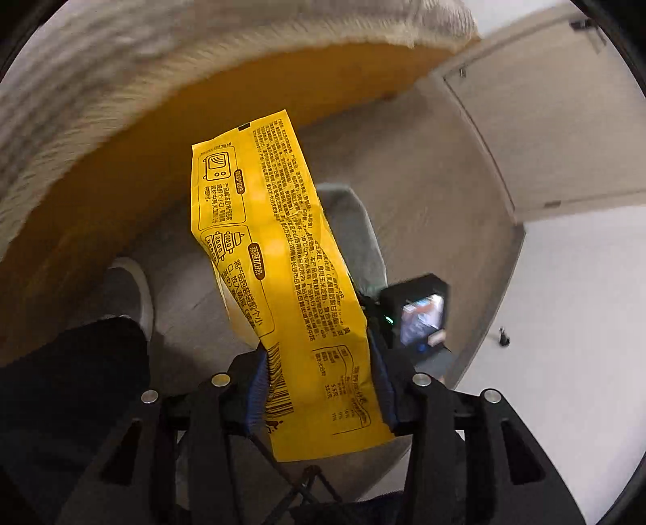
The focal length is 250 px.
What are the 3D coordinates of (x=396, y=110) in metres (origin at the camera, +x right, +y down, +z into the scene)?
(0.265, -0.555, 0.706)

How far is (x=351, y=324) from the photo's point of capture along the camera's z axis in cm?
9.9

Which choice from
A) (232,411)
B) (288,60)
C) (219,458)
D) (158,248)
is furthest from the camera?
(158,248)

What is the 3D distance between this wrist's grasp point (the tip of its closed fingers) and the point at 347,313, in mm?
38

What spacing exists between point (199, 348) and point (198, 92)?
0.442 m

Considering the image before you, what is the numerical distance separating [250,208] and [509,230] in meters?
1.469

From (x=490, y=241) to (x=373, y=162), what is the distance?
2.340 feet

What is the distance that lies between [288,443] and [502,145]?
4.538 feet

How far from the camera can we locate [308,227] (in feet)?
0.344

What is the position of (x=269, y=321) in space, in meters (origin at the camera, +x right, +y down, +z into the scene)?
(-0.021, 0.021, 0.100)

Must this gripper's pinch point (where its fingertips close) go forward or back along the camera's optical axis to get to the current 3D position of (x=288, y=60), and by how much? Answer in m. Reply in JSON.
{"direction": "forward", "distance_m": 0.070}

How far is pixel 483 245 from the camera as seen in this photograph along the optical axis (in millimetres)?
898

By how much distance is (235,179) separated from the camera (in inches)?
4.36

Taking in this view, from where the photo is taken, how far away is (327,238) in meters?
0.104

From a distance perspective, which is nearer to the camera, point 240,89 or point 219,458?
point 219,458

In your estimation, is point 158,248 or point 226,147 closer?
point 226,147

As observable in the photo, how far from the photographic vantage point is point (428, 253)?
0.716 meters

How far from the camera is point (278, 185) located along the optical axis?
0.360 ft

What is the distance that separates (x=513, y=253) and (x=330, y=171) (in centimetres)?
119.0

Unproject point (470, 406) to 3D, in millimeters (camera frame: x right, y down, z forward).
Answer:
(50, 46, 63)

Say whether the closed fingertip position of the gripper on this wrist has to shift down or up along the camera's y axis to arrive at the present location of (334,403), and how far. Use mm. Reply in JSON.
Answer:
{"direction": "down", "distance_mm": 23}

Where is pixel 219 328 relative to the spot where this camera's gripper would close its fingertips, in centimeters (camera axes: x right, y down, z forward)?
(-20.0, 8.1, 33.1)

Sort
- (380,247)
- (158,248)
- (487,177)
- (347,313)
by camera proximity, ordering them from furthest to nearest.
(487,177) > (380,247) > (158,248) > (347,313)

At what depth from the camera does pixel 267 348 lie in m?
0.099

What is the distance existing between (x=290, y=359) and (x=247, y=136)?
0.373ft

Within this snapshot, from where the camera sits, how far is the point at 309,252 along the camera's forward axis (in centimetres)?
10.2
